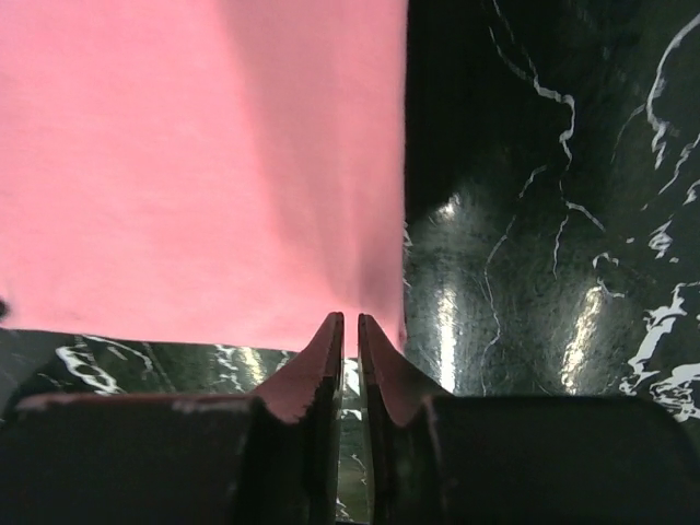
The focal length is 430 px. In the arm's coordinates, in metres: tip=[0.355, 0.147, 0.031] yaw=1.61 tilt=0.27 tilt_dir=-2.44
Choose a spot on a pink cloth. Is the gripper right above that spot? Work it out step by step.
Pink cloth: at (202, 150)
Going straight down, the gripper lands at: (360, 278)
Gap right in the image ≈ -0.052 m
Gap up in the image ≈ 0.051 m
Image right, in the arm's axes = (cos(yaw), sin(yaw)) = (cos(1.61), sin(1.61)) = (-0.039, 0.999)
Image up, in the arm's axes = (-sin(yaw), cos(yaw)) = (-0.999, -0.039)
Move = gap right * image right + gap up * image up = -0.052 * (-0.039, 0.999) + 0.051 * (-0.999, -0.039) = (-0.049, -0.054) m
New position = tip + move = (0.355, 0.147) + (-0.049, -0.054) = (0.306, 0.093) m
Length of the move = sqrt((-0.049)^2 + (-0.054)^2) = 0.073 m
Lined up (within 0.02 m)? 0.073 >= 0.02, so no
